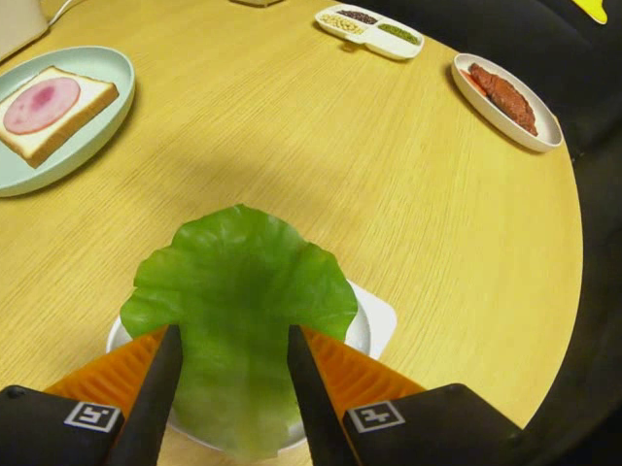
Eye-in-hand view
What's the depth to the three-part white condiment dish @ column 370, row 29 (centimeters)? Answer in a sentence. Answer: Along the camera's viewing axis, the three-part white condiment dish @ column 370, row 29 is 36.7 cm out.
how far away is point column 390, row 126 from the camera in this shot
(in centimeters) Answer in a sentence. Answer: Point column 390, row 126 is at a depth of 29.2 cm.
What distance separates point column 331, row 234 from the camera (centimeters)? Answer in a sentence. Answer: Point column 331, row 234 lies at roughly 22.6 cm from the camera.
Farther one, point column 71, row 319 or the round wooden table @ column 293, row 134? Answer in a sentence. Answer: Between point column 71, row 319 and the round wooden table @ column 293, row 134, the one lying at greater depth is the round wooden table @ column 293, row 134.
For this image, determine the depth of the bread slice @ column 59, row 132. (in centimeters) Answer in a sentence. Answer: The depth of the bread slice @ column 59, row 132 is 18.2 cm.
